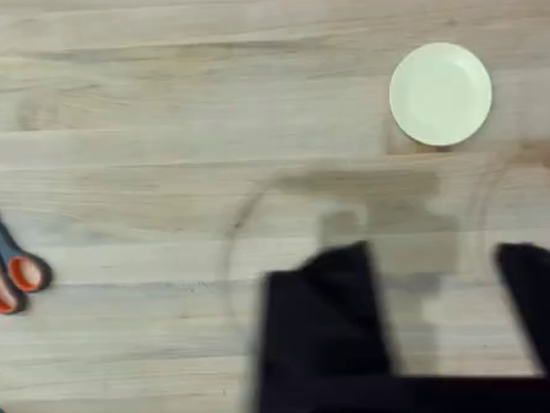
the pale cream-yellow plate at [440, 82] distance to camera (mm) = 506
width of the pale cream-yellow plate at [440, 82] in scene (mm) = 114
